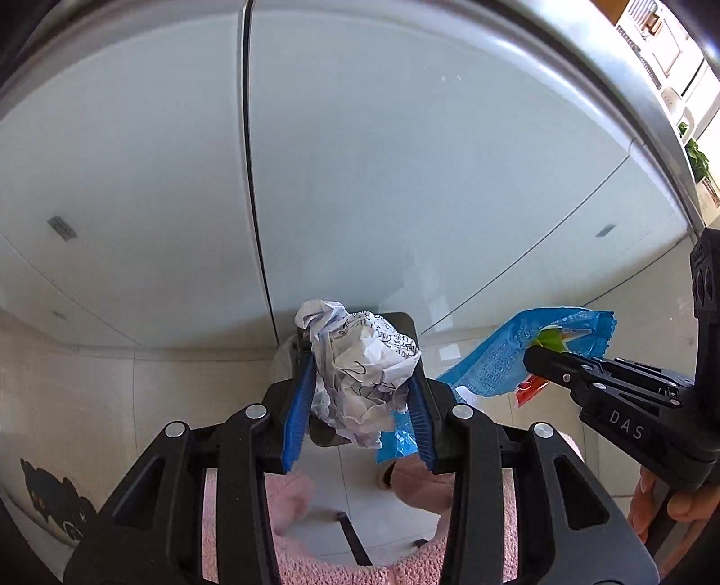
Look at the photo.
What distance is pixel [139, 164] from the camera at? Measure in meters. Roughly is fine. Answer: 0.13 m
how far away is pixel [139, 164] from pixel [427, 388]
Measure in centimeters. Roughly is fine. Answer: 22 cm
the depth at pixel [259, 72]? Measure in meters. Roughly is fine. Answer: 0.11 m
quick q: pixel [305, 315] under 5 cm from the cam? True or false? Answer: false
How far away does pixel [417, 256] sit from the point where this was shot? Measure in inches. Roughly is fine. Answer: 13 in
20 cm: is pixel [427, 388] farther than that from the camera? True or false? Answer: false
